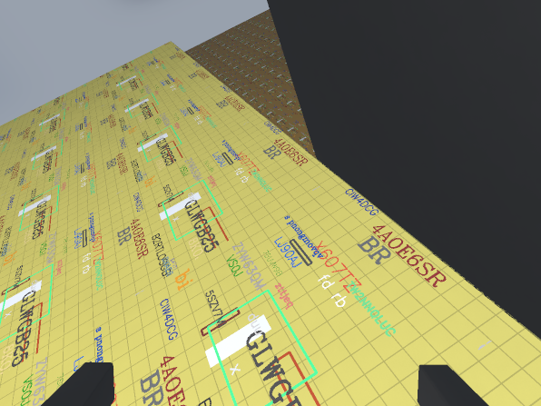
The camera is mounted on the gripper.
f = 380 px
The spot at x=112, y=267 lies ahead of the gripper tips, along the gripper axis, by 33 centimeters.
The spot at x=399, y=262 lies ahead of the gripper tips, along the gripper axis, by 21 centimeters.
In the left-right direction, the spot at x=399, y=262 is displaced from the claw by 11 centimeters right.
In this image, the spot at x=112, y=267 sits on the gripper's left.
